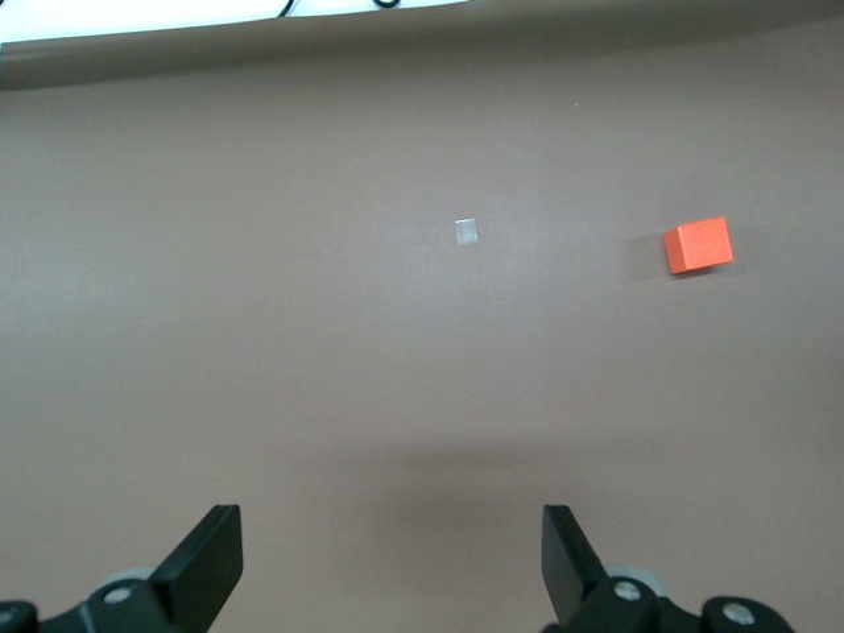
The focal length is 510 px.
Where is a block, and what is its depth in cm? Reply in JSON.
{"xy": [695, 244], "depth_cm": 54.1}
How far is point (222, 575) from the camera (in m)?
0.137
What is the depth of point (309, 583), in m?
0.634
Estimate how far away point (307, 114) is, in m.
0.639
